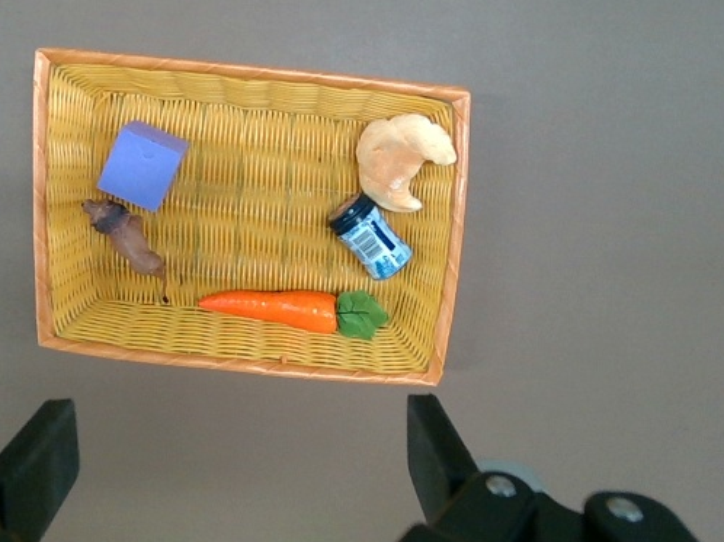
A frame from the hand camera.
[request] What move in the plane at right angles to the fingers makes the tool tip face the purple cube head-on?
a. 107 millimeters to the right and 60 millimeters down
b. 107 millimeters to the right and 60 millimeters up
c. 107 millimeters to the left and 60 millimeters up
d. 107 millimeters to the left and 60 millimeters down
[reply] c. 107 millimeters to the left and 60 millimeters up
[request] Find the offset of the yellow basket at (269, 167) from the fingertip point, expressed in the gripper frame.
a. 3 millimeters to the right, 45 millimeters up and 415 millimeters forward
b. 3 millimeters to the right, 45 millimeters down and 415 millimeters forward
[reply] a. 3 millimeters to the right, 45 millimeters up and 415 millimeters forward
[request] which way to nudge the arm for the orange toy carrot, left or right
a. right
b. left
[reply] a. right
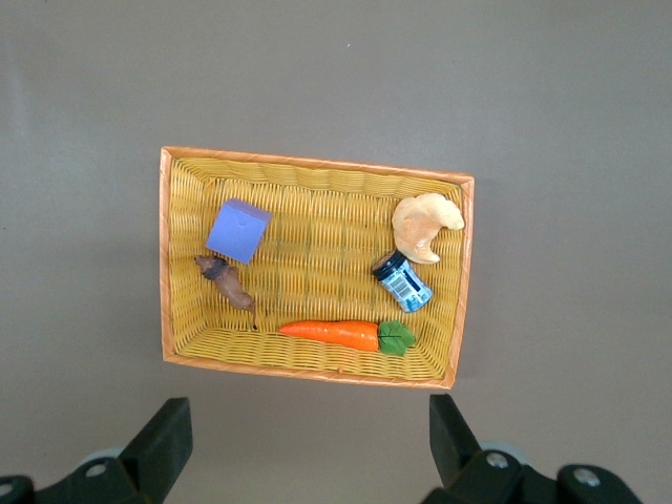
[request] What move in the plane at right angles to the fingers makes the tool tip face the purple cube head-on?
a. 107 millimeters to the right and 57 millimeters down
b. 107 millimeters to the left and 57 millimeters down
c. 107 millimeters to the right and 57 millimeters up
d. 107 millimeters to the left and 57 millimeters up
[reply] d. 107 millimeters to the left and 57 millimeters up
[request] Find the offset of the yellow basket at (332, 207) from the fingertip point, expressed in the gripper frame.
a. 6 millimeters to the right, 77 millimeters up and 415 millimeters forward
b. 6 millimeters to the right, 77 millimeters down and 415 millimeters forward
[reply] a. 6 millimeters to the right, 77 millimeters up and 415 millimeters forward
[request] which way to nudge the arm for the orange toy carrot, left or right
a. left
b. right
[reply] b. right
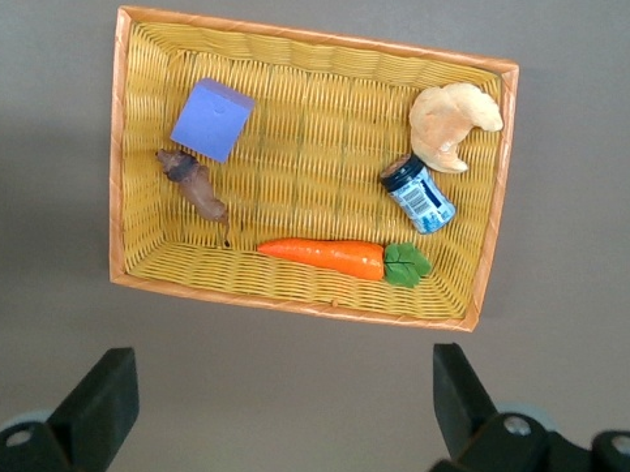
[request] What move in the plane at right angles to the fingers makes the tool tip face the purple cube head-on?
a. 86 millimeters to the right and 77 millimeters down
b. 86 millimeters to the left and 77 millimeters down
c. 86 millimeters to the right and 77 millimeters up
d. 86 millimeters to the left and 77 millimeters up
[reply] d. 86 millimeters to the left and 77 millimeters up
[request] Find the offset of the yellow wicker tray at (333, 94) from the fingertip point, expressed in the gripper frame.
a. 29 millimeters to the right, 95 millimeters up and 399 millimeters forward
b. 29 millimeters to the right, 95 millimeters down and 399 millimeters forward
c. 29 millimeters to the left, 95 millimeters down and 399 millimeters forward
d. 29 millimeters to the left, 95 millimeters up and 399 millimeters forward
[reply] a. 29 millimeters to the right, 95 millimeters up and 399 millimeters forward
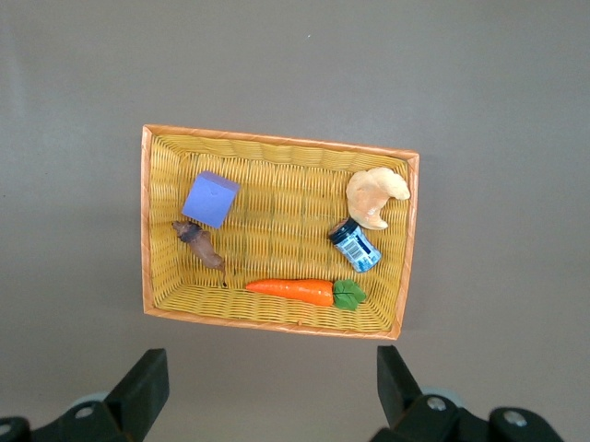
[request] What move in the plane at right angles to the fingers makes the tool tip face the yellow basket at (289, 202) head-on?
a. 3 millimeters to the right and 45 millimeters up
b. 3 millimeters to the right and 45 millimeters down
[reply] a. 3 millimeters to the right and 45 millimeters up
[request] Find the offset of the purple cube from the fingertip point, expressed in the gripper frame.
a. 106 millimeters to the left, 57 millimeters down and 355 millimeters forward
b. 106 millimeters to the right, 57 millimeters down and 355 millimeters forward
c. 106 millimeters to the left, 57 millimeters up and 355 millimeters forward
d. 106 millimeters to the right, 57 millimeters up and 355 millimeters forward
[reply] c. 106 millimeters to the left, 57 millimeters up and 355 millimeters forward
